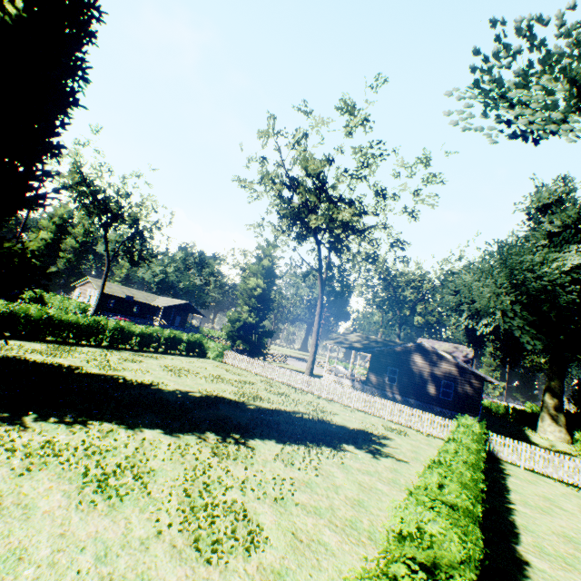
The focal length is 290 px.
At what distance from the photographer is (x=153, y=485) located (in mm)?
6773

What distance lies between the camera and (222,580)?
470 centimetres

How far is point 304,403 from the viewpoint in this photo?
19.8 metres

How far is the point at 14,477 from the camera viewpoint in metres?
5.92

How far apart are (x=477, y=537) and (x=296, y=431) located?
931cm

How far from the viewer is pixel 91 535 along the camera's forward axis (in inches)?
196

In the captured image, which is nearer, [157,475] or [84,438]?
[157,475]

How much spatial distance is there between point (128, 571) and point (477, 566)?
512cm

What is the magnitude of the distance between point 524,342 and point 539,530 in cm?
2197

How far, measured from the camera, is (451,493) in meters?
6.00

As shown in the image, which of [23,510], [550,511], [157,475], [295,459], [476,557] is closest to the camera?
[476,557]

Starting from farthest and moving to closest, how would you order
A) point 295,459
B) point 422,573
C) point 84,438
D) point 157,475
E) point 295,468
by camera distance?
point 295,459 → point 295,468 → point 84,438 → point 157,475 → point 422,573

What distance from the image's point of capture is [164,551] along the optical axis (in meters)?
4.99

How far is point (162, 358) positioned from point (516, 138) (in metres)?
25.9

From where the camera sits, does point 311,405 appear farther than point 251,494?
Yes

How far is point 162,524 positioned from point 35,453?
3.87m

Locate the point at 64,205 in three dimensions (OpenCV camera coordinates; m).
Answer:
(-58.77, -22.02, 75.38)

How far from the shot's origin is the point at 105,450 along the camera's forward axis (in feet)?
25.3

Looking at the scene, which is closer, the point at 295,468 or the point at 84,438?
the point at 84,438

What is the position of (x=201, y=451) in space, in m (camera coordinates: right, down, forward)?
(-2.74, 4.99, 8.99)

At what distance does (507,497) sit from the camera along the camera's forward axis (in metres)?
11.2

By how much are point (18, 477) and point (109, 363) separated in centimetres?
1314

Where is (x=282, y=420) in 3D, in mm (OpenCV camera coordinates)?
(-385, 6499, 14492)
